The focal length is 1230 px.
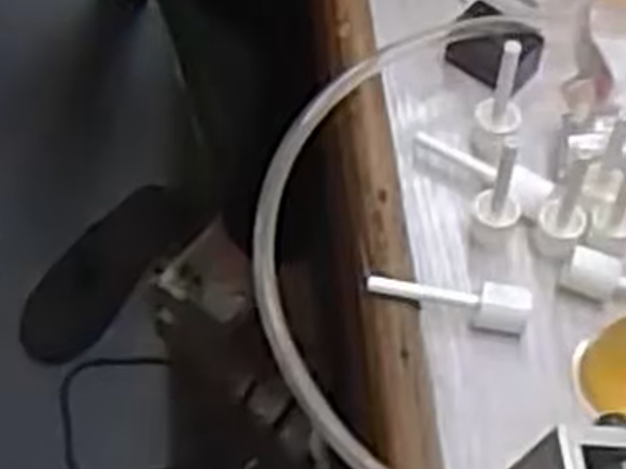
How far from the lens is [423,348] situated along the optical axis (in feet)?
1.623

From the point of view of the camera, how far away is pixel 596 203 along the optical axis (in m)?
0.511

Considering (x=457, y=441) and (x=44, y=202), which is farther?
(x=44, y=202)

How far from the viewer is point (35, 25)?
1.628m

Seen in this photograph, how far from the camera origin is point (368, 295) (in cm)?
49.6

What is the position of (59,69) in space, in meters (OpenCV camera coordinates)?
(-0.334, -0.218, 1.627)

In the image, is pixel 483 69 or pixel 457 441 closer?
pixel 457 441

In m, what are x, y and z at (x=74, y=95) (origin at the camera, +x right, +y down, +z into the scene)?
(-0.314, -0.183, 1.625)

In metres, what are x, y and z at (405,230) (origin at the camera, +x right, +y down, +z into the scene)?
(0.039, -0.002, 0.523)

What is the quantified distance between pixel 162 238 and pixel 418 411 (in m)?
0.838

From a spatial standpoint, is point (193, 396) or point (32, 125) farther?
point (32, 125)

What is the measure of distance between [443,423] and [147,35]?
1.199 meters

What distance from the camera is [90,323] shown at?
1299 millimetres

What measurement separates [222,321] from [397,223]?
0.736 meters

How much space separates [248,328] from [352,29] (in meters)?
0.692

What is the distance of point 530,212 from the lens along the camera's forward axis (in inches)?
20.35

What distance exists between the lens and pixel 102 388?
1.285 meters

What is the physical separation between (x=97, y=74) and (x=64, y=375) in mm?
485

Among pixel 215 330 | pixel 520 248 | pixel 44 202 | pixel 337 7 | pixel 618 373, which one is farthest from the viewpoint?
pixel 44 202

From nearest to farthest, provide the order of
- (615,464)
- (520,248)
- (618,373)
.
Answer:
1. (615,464)
2. (618,373)
3. (520,248)

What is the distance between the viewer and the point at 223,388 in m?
1.245

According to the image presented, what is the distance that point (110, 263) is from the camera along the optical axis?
1.302 meters

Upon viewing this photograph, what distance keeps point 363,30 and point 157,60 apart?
1046mm
